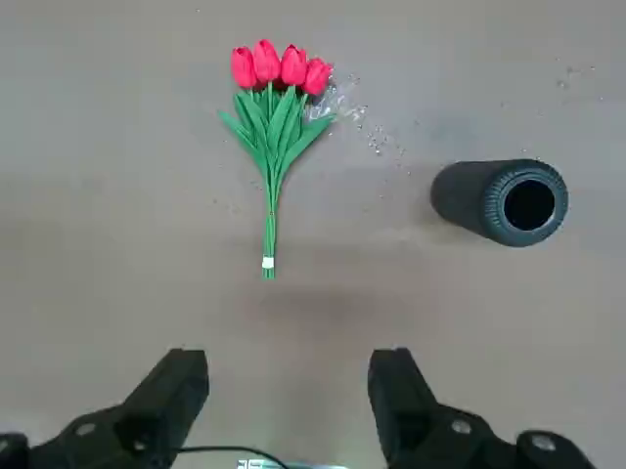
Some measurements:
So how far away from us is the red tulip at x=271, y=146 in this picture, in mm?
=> 545
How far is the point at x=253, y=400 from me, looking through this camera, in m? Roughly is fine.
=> 0.65
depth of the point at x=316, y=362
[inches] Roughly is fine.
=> 25
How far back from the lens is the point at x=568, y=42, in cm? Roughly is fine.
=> 54
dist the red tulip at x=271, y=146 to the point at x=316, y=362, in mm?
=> 357
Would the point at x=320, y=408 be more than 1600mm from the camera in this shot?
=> No
